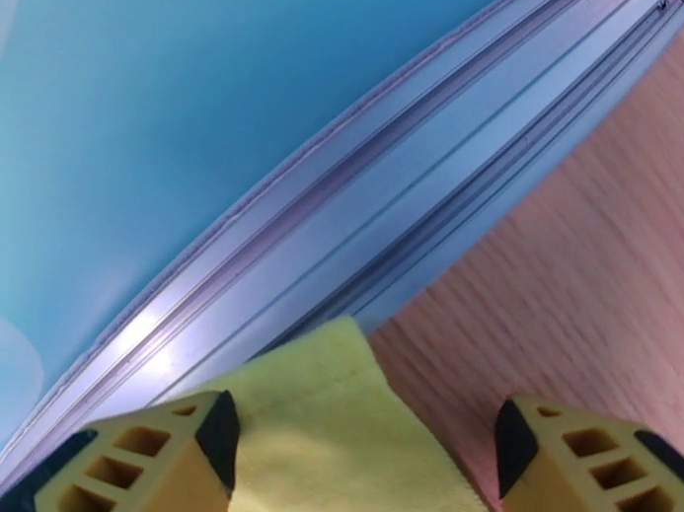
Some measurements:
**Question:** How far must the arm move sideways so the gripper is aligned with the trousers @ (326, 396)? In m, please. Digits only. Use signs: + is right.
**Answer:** -0.014

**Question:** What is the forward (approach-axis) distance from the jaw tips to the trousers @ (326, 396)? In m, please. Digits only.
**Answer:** 0.011

